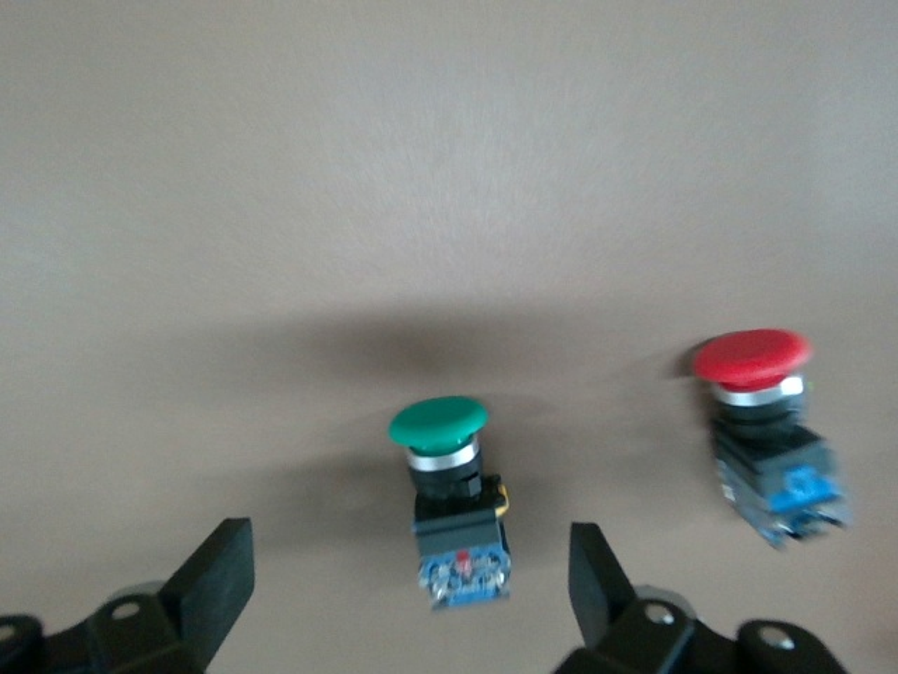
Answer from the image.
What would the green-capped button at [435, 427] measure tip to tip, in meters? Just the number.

0.039

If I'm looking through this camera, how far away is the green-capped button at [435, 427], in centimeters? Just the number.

20.9

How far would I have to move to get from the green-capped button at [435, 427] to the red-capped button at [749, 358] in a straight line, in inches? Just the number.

4.8

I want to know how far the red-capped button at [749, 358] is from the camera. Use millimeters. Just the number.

202

